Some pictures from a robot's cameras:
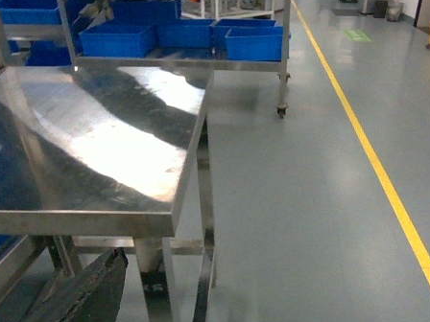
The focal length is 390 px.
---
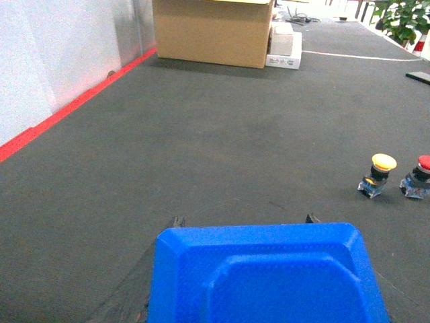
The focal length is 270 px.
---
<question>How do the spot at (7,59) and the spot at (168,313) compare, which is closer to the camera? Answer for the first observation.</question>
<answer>spot at (168,313)</answer>
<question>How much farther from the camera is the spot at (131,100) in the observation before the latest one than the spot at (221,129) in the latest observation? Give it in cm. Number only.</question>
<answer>11.2</answer>
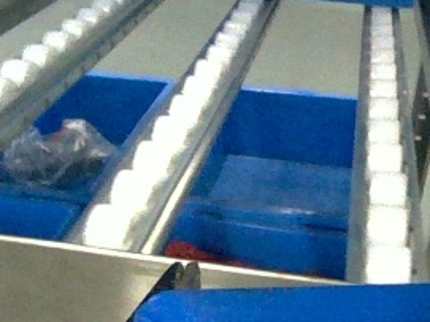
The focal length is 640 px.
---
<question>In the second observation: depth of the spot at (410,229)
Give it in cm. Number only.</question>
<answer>45.7</answer>
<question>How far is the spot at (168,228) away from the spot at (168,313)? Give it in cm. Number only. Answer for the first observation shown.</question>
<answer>18.0</answer>
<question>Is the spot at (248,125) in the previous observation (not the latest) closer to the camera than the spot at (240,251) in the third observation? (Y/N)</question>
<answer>Y</answer>
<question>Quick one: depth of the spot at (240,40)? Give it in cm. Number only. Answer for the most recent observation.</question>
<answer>60.4</answer>
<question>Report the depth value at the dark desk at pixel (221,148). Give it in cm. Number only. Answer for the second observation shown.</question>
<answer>63.7</answer>
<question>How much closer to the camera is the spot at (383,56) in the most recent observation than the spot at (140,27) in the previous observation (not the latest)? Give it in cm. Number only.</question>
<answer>62.8</answer>
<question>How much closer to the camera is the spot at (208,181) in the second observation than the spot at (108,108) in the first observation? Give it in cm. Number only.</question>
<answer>25.0</answer>
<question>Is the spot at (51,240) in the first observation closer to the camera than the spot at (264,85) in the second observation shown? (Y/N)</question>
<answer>N</answer>
